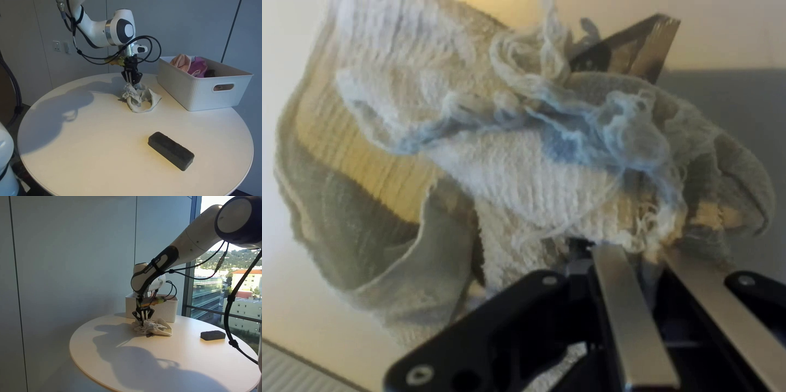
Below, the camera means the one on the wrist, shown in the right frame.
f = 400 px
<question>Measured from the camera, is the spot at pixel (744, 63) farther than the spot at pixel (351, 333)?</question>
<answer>nope</answer>
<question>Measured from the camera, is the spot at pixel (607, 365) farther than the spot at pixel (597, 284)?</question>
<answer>nope</answer>
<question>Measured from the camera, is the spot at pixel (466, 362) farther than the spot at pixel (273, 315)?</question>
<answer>nope</answer>
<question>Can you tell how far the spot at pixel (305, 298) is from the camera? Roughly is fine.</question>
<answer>The depth is 263 mm.</answer>
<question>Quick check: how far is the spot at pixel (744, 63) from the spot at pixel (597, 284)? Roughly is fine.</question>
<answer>About 111 mm, straight-line.</answer>
